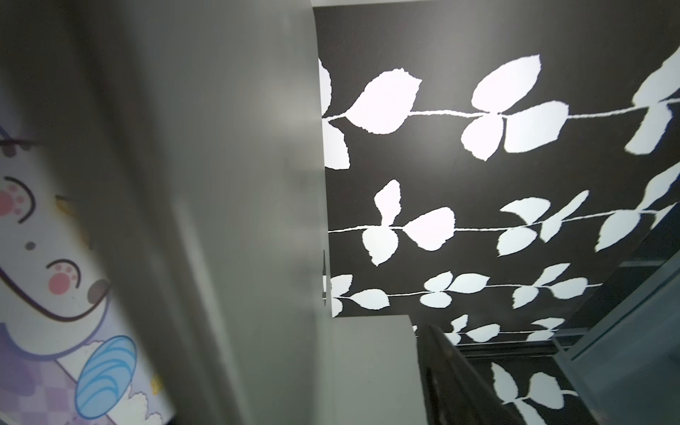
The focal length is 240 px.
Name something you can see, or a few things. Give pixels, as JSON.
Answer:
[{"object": "lid", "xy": [240, 185]}]

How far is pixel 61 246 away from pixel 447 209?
1.557 ft

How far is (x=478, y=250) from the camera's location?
1.652 feet

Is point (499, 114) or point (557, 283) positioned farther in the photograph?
point (557, 283)

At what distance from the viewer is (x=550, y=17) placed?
0.286 metres

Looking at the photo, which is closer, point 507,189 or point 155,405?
point 155,405

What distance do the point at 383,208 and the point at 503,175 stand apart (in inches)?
8.16

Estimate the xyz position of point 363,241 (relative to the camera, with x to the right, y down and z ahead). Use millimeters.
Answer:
(59, 67, 483)

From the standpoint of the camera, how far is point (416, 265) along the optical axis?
526mm

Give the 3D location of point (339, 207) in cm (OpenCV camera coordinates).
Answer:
(1.0, 0.2, 43.4)

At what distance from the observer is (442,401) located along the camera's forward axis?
0.218 ft

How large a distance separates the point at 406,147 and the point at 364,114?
0.083 meters

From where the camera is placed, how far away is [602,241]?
0.500m

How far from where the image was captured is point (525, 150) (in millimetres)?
379

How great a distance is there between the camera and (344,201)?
427 mm

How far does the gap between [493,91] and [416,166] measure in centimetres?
13.8

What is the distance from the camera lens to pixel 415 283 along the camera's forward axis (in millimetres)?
560

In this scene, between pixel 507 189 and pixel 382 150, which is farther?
pixel 507 189
